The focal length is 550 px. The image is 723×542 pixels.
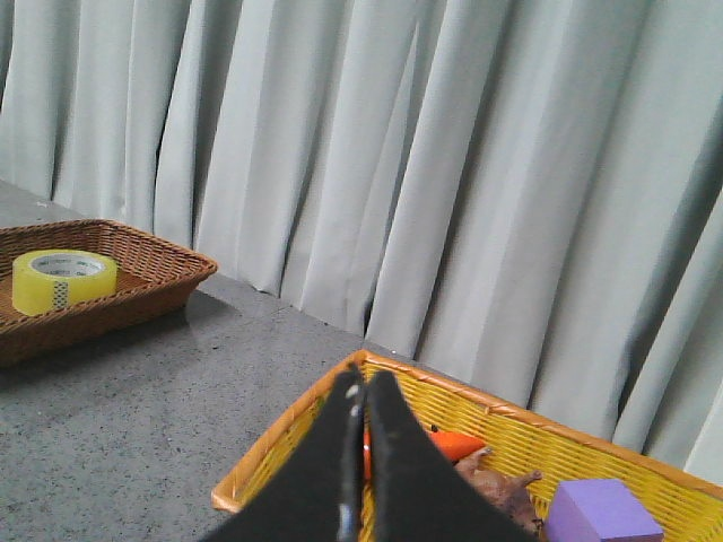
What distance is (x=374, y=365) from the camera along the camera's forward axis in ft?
1.981

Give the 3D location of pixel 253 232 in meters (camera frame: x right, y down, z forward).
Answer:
(-0.173, -0.042, 0.852)

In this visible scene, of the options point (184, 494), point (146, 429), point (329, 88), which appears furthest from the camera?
point (329, 88)

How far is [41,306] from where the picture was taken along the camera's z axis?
0.619m

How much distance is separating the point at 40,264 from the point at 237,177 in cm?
29.7

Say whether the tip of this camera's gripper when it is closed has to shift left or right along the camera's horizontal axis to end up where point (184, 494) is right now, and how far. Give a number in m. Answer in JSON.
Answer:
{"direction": "left", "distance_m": 0.147}

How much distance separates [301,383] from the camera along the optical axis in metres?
0.650

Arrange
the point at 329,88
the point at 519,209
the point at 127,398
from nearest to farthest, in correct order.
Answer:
1. the point at 127,398
2. the point at 519,209
3. the point at 329,88

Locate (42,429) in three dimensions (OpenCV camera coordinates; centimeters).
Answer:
(-27.9, 14.7, 48.1)

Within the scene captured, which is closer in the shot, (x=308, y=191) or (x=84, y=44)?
(x=308, y=191)

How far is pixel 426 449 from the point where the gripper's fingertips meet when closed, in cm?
3.7

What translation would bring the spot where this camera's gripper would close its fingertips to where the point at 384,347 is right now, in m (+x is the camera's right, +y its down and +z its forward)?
(0.026, 0.093, 0.669)

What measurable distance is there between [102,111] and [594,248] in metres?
0.807

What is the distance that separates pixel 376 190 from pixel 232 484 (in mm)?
449

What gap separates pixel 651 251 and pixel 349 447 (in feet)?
2.070

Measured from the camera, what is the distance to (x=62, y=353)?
594mm

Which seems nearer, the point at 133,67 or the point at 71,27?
the point at 133,67

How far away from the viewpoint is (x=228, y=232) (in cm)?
87.6

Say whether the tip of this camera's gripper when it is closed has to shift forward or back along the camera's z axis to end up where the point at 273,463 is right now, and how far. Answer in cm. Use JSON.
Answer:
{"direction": "forward", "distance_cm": 31.6}

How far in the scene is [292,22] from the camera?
2.512 feet

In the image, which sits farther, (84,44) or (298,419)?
(84,44)

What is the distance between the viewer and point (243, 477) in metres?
0.396

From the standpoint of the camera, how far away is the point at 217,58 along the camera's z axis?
842 millimetres

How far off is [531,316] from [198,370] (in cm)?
40.4

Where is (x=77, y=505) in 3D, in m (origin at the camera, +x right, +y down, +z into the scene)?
(-0.215, 0.183, 0.415)

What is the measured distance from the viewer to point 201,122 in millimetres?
872

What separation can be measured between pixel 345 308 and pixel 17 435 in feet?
1.403
